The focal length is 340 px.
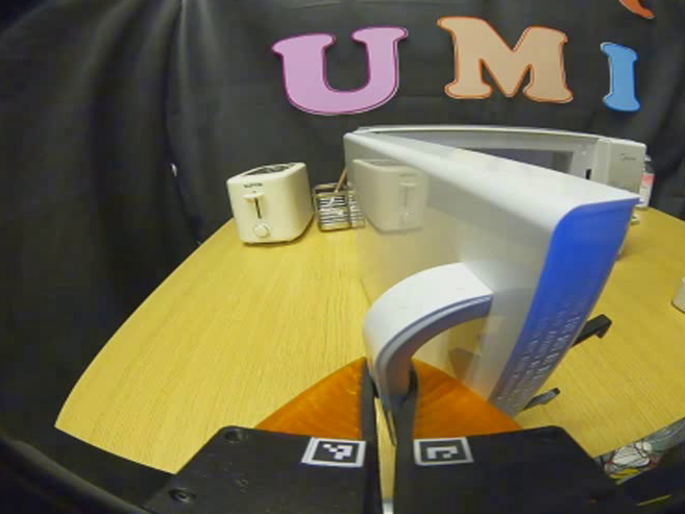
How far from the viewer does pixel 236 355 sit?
0.31 m

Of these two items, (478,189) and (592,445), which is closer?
(478,189)

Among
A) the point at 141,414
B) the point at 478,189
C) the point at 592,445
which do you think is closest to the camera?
the point at 478,189

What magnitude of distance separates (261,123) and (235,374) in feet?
2.22

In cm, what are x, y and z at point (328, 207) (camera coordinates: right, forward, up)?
(-2.8, 63.2, 10.6)

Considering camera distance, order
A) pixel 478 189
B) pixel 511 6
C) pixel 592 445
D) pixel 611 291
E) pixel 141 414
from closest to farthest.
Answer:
pixel 478 189 → pixel 592 445 → pixel 141 414 → pixel 611 291 → pixel 511 6

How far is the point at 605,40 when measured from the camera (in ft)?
1.57

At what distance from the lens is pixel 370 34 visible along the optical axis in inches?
23.78

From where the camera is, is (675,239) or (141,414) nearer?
(141,414)

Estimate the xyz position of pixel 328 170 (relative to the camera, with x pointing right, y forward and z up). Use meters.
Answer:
(-0.038, 0.801, 0.243)

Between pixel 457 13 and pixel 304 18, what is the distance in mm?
363

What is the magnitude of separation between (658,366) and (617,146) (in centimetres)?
32.3

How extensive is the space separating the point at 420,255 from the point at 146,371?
31.0 cm

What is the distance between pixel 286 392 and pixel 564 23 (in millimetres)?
1034

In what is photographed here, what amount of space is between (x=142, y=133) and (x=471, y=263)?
823 mm

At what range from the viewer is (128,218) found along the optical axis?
647 millimetres

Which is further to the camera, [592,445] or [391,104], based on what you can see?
[391,104]

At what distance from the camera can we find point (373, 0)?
0.55 m

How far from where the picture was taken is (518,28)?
53.6 centimetres

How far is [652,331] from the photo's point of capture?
0.782 feet

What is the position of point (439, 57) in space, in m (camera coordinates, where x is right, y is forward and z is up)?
(0.207, 0.617, 0.528)

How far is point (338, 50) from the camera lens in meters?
0.63

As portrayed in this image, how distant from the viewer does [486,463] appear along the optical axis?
0.06m
